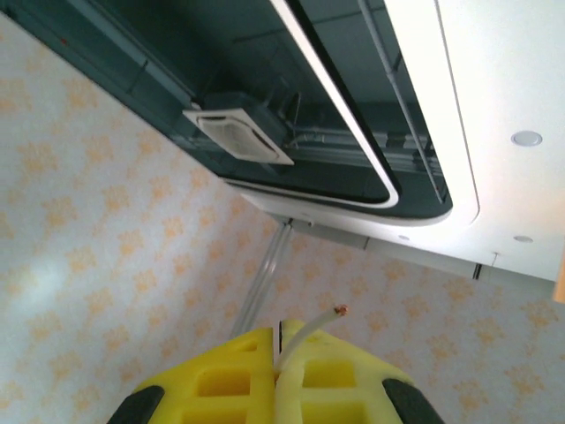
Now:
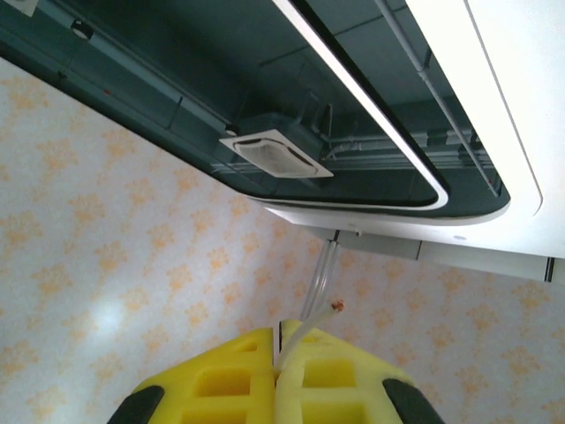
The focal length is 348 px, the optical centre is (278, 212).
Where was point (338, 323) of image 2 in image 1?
[284, 303]
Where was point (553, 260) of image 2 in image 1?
[480, 264]
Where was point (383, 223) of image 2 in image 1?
[336, 216]
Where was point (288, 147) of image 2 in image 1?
[252, 129]
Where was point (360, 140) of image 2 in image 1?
[324, 132]
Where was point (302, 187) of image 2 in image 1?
[261, 172]
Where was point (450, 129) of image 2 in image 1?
[409, 134]
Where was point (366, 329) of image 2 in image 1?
[310, 311]
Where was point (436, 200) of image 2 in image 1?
[387, 199]
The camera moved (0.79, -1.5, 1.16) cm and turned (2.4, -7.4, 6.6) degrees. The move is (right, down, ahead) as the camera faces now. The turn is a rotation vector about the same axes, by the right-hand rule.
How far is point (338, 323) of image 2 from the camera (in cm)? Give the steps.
Match in image 1: (284, 303)
Lens distortion: small
Without the rotation = (284, 303) rotated by (-2.4, 7.4, -6.6) degrees = (341, 316)
Parallax in y = 316 - 323 = -7 px, too small to triangulate
Depth by eye ≈ 91.4 cm
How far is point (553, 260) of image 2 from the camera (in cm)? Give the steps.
Match in image 1: (480, 264)
Lens distortion: small
Without the rotation = (480, 264) rotated by (-2.4, 7.4, -6.6) degrees = (553, 256)
Parallax in y = 256 - 260 = -4 px, too small to triangulate
Depth by eye ≈ 333.0 cm
